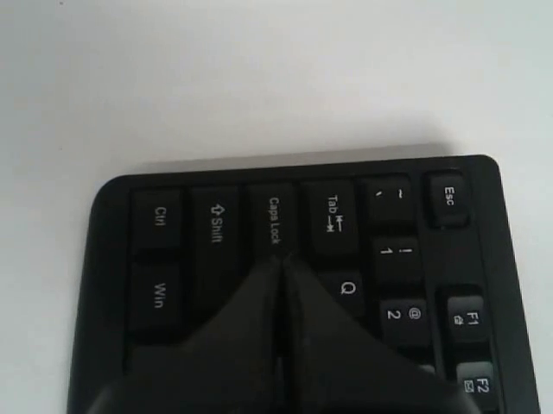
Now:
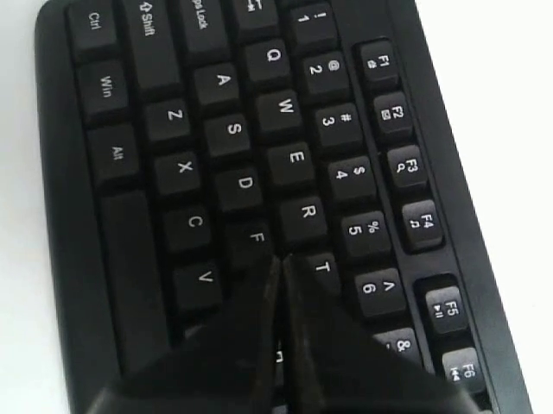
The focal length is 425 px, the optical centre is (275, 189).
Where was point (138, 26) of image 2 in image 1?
[206, 231]
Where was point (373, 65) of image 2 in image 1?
[460, 320]
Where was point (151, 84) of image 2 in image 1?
[208, 300]
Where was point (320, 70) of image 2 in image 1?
[398, 315]
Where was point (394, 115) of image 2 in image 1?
[478, 387]
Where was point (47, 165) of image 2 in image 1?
[79, 371]
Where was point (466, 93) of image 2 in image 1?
[551, 342]
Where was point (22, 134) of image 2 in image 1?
[57, 312]
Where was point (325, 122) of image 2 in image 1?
hidden
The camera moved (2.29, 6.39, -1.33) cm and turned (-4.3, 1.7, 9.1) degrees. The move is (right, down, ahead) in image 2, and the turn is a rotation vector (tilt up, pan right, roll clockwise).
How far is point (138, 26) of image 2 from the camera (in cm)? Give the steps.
Same point in image 1: (206, 231)
Lens distortion: small
With the camera's turn undone = (206, 231) rotated by (4.3, -1.7, -9.1) degrees = (198, 211)
Disparity in y = 211 - 26 = 185 px
Pixels from centre = 211 - 189 = 22 px
Depth = (focal length × move down - pixels from centre × move ahead) / disparity = (425 × 6.39 - 22 × (-1.33)) / 185 = (2715.75 - (-29.26)) / 185 = 2745.01 / 185 = 14.8 cm
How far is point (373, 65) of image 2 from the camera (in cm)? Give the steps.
Same point in image 1: (460, 320)
Lens distortion: small
With the camera's turn undone = (460, 320) rotated by (4.3, -1.7, -9.1) degrees = (457, 256)
Disparity in y = 256 - 65 = 191 px
Pixels from centre = 256 - 189 = 67 px
Depth = (focal length × move down - pixels from centre × move ahead) / disparity = (425 × 6.39 - 67 × (-1.33)) / 191 = (2715.75 - (-89.11)) / 191 = 2804.86 / 191 = 14.7 cm
